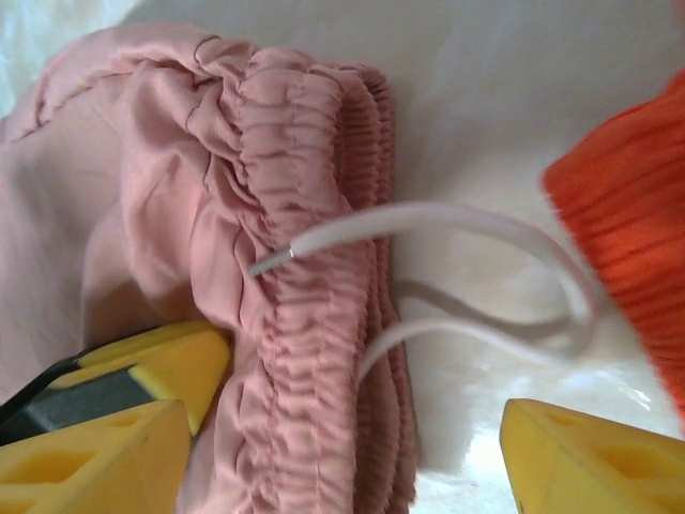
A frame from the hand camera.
From where this photo was taken, how far away is the waistband at (310, 162)?
1. 22 millimeters
2. 37 millimeters
3. 108 millimeters
4. 63 millimeters
Answer: 3
Straight-line distance, the flat white drawstring at (450, 221) to the waistband at (310, 162)?
1. 91 millimeters
2. 24 millimeters
3. 46 millimeters
Answer: 3
So how far is the point at (477, 488) from the point at (55, 412)?
1. 145 millimeters
2. 92 millimeters
Answer: 1
Measure the straight-line distance from the point at (262, 45) to the point at (301, 176).
1. 140 millimeters
2. 83 millimeters
Answer: 2
What distance is there between the point at (186, 55) and the point at (471, 311)?
1. 75 millimeters
2. 32 millimeters
3. 49 millimeters
4. 114 millimeters
Answer: 4
Depth-wise, which is further back, the flat white drawstring at (450, 221) or the point at (262, 45)?
1. the flat white drawstring at (450, 221)
2. the point at (262, 45)
Answer: 2
